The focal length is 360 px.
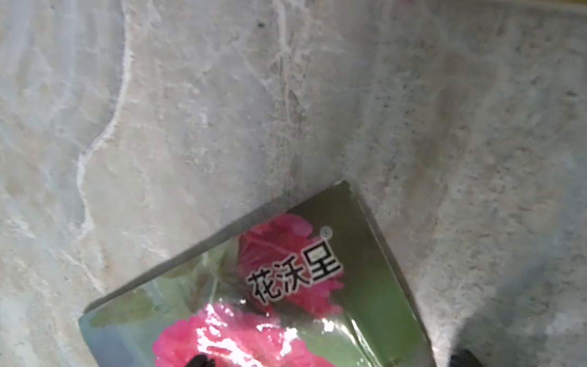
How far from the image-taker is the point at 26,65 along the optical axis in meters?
0.117

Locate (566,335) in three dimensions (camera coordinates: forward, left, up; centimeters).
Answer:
(8.6, -6.7, -3.5)

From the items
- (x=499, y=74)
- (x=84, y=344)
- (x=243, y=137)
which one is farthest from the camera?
(x=84, y=344)

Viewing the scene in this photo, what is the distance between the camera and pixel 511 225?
0.083 meters

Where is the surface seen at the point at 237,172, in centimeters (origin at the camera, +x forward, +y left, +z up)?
(10.3, 1.5, 0.3)

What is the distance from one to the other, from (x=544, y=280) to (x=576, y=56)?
0.048 m

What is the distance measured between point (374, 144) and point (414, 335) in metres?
0.049

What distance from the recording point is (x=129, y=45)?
10.3cm

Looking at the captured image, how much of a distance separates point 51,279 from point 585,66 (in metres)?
0.171

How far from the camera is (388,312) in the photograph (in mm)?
97

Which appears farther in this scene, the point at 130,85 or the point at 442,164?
the point at 130,85

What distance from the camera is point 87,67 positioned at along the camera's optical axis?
110mm

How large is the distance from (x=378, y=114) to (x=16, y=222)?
132mm

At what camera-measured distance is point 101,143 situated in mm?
115

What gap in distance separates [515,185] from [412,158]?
24 millimetres

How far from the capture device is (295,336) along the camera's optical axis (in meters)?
0.106

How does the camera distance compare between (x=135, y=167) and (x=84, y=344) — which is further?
(x=84, y=344)

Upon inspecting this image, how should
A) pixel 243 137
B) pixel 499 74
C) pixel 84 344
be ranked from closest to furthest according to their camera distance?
pixel 499 74
pixel 243 137
pixel 84 344

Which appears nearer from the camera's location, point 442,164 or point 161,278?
point 442,164

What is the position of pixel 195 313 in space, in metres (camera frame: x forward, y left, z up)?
(0.117, 0.030, -0.037)

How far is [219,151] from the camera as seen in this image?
103 mm

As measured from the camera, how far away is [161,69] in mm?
102

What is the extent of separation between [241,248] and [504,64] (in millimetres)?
79
